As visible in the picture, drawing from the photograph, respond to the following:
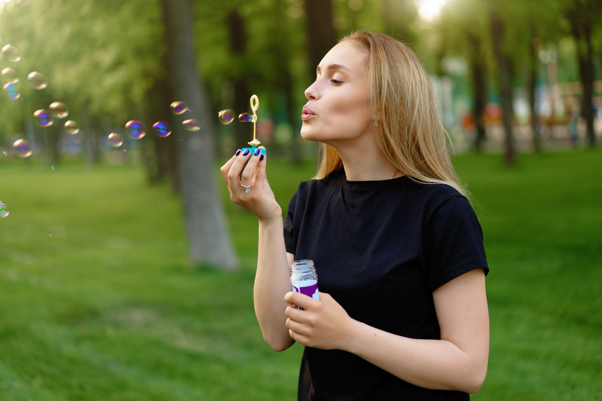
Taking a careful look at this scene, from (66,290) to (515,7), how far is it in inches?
317

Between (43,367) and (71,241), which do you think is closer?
(43,367)

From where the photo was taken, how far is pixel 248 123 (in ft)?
53.4

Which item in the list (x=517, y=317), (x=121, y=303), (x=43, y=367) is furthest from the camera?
(x=121, y=303)

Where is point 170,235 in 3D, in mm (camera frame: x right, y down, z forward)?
(-3246, 882, 12773)

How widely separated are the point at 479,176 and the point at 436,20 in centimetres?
695

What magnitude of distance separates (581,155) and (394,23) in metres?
8.13

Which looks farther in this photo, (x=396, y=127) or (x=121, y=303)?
(x=121, y=303)

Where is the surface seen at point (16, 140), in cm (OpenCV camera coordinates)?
(-237, -50, 427)

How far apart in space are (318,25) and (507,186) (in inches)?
251

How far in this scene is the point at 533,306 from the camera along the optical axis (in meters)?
6.03

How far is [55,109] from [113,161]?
47146mm

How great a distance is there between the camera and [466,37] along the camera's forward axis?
61.1ft

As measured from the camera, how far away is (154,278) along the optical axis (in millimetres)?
8250

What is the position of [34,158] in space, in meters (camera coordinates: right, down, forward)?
(-28.44, -4.48, 54.75)

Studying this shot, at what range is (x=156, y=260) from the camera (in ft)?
32.0

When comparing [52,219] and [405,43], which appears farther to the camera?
[52,219]

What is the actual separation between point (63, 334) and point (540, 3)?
7.40 meters

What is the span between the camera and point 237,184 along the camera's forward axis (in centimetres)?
173

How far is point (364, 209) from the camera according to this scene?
1811 mm

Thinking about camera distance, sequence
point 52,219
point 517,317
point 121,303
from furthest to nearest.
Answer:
point 52,219 → point 121,303 → point 517,317

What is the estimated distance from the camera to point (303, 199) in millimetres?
2098

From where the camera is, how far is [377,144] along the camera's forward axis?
1.87 meters
